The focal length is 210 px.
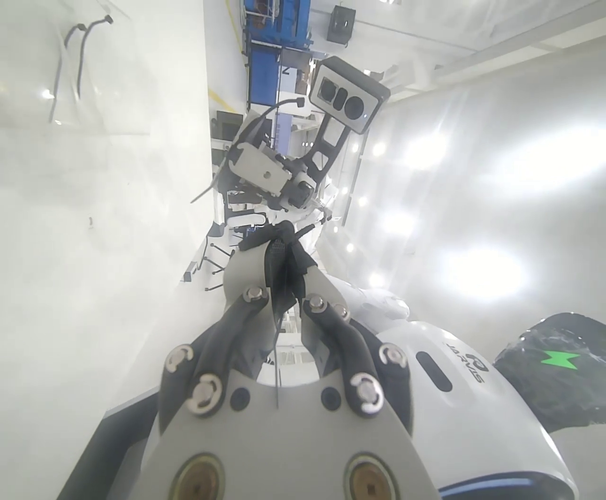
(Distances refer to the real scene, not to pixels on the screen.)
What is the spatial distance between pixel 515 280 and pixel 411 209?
6.905 feet

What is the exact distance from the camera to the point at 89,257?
0.21 meters

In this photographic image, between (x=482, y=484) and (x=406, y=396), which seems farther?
(x=482, y=484)

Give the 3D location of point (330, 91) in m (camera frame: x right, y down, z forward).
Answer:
(0.036, -0.146, 0.196)

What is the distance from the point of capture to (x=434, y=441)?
302mm

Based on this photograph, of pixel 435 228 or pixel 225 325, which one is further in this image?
pixel 435 228

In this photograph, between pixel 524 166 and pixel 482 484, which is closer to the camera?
pixel 482 484

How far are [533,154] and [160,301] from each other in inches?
184.71

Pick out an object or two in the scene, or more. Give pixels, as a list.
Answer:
- clear plastic tray (109,118)
- thin black zip tie (278,330)

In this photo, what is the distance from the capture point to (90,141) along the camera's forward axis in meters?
0.21

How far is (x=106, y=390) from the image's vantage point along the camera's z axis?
245mm

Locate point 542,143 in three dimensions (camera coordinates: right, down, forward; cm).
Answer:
(345.8, -144.6, 290.5)

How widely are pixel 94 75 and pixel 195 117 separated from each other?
12.65 inches

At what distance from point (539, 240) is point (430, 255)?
1481mm

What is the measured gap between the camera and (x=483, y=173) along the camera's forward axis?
3.48m

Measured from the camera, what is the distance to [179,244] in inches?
17.32

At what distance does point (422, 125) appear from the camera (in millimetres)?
4518

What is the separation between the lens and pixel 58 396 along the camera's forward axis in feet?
0.61
